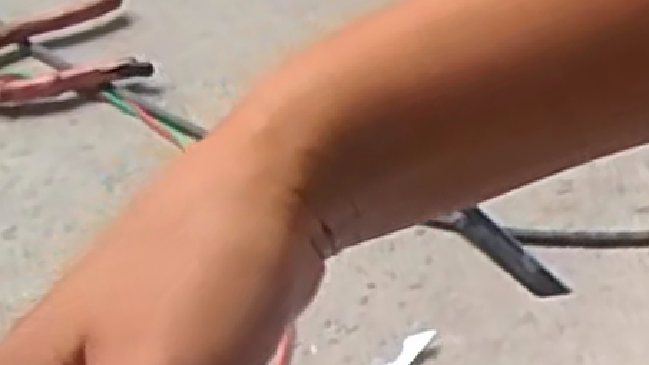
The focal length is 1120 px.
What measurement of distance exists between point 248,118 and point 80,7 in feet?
1.599

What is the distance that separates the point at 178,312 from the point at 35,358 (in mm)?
36

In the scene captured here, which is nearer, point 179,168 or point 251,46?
point 179,168

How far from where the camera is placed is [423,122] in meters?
0.284

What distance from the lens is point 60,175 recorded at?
649 mm

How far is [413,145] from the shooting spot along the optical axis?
28.5 centimetres

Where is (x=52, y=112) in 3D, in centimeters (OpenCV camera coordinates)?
(-16.7, -4.3, 68.4)

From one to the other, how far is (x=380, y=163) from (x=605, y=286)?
357 millimetres

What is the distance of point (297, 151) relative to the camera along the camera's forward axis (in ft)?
0.875

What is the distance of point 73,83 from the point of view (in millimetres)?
686

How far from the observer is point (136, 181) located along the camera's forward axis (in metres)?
0.649

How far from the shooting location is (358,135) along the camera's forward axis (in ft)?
0.905

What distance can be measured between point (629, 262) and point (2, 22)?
16.53 inches

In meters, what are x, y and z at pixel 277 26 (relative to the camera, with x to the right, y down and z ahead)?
(-0.032, -0.105, 0.755)

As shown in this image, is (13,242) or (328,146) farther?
(13,242)

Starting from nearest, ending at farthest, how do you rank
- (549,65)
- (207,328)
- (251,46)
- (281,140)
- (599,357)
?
(207,328)
(281,140)
(549,65)
(599,357)
(251,46)

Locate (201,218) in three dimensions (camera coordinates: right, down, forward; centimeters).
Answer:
(-2.8, 0.8, 25.5)

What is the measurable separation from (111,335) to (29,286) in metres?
0.373

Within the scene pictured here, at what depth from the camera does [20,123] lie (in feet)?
2.221

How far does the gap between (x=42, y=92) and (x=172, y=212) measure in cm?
45.3

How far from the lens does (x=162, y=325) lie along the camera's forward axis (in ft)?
0.789

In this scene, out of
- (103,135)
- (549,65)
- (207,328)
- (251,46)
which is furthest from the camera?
(251,46)
